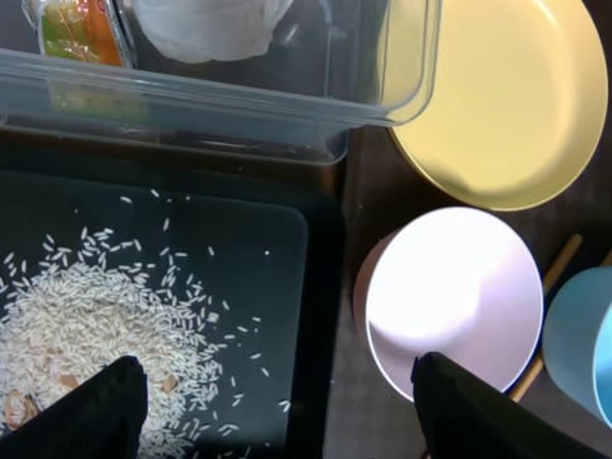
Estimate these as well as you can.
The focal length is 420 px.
### Please estimate how far the white bowl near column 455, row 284 lies ahead of the gripper tips along its pointing axis. I need it in millimeters. Return JSON.
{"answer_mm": 171}

### What is the distance that the fingertips are from the yellow plate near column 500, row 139 in millimeters? Return JSON.
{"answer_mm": 284}

### which way to nudge the arm for the white bowl, left or right
Return JSON.
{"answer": "right"}

